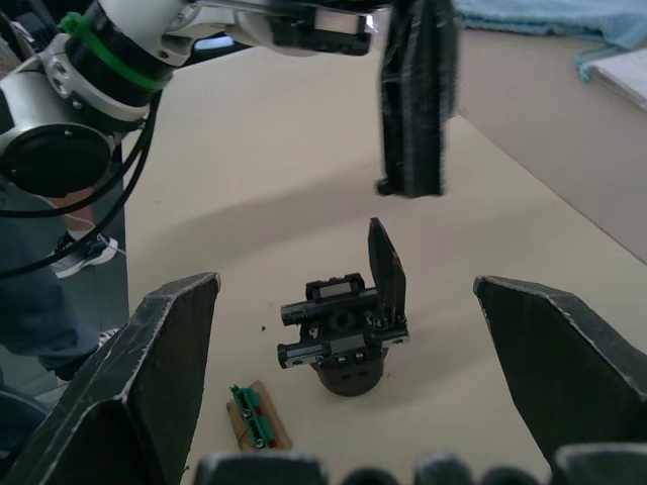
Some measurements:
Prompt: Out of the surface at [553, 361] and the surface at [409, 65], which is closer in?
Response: The surface at [553, 361]

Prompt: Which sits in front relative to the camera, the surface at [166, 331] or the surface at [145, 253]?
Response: The surface at [166, 331]

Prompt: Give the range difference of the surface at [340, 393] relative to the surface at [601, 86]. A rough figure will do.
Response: Approximately -20 cm

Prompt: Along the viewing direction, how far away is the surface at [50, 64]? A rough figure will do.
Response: Approximately 24 cm

